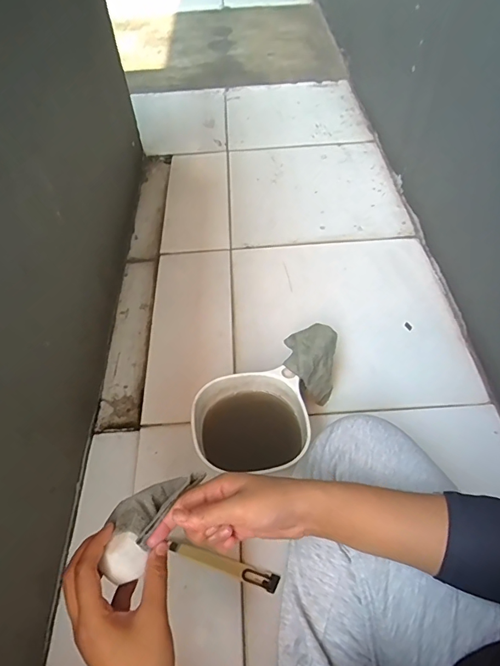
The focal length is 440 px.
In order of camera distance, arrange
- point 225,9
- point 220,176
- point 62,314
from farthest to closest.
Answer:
point 225,9 > point 220,176 > point 62,314

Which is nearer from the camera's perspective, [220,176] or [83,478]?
[83,478]

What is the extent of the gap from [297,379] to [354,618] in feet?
0.911

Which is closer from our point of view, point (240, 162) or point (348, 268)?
point (348, 268)

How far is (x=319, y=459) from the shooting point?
1.554ft

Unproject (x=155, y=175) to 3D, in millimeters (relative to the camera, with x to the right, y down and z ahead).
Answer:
(-242, -404, 1118)

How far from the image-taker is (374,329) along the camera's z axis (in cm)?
76.7

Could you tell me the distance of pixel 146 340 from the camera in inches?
31.14

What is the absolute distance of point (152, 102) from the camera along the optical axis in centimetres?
135.0

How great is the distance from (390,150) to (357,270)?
1.186ft

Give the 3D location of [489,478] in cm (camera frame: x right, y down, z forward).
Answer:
(34.0, 20.6, 61.8)

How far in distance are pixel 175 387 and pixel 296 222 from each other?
47.1cm

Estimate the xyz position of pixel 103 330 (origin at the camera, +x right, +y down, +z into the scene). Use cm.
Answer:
(-25.9, -0.4, 77.3)

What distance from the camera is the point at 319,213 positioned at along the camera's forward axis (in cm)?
98.9

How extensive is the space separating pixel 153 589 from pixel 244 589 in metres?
0.225

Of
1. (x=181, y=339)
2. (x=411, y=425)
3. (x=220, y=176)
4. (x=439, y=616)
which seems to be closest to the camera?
(x=439, y=616)

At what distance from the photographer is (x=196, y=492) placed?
38.4 centimetres

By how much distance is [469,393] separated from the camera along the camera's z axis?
0.694m

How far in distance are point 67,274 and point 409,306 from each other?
57.4cm

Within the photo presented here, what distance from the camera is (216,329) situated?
78.8cm

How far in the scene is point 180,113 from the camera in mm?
1320

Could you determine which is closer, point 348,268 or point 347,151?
point 348,268

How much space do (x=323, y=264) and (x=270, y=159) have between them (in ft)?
1.346
